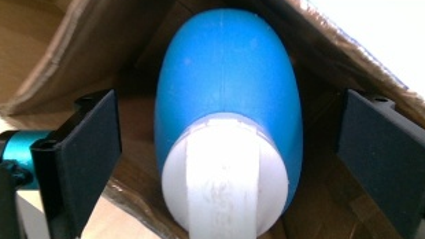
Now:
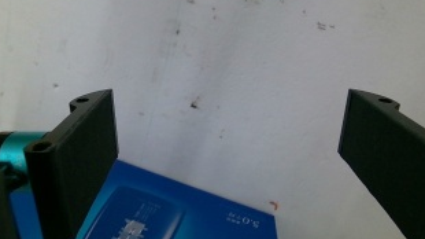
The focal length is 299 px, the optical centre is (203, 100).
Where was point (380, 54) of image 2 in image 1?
out of view
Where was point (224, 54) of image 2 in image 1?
out of view
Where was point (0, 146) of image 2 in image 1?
on the gripper
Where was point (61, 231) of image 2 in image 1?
on the gripper
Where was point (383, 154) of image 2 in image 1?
on the gripper
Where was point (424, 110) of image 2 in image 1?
out of view
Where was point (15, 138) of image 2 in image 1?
on the gripper
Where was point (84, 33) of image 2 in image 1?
out of view
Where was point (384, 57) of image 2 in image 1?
out of view
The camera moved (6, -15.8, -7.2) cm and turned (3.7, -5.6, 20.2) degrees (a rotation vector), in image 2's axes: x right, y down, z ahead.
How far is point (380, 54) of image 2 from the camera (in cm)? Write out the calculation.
Match in image 1: out of view, so can't triangulate
Estimated depth ≈ 27.7 cm
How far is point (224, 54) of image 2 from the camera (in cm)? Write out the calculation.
Match in image 1: out of view, so can't triangulate
Estimated depth ≈ 29.6 cm
